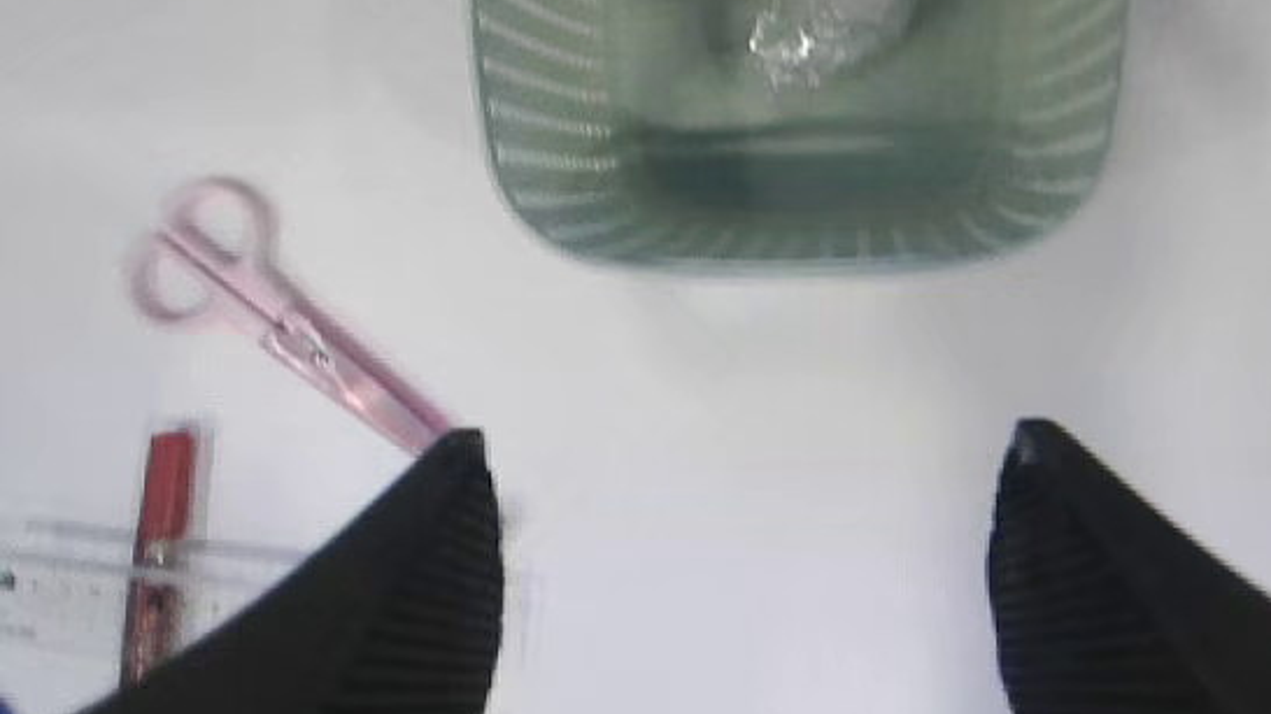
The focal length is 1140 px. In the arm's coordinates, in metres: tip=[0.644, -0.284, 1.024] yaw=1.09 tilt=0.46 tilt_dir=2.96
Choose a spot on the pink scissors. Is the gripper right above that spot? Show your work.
Pink scissors: at (245, 296)
Spot straight below the gripper: (832, 304)
Offset right in the image ≈ -0.188 m
Offset up in the image ≈ 0.002 m
Image right, in the arm's axes = (cos(yaw), sin(yaw)) = (cos(1.09), sin(1.09)) = (0.462, 0.887)
Image up, in the arm's axes = (-sin(yaw), cos(yaw)) = (-0.887, 0.462)
Move = offset right × image right + offset up × image up = -0.188 × (0.462, 0.887) + 0.002 × (-0.887, 0.462) = (-0.089, -0.166) m
New position = tip + move = (0.644, -0.284) + (-0.089, -0.166) = (0.555, -0.450) m
Distance to move = √((-0.089)² + (-0.166)²) = 0.188 m
Lined up (within 0.02 m)? 0.188 ≥ 0.02, so no
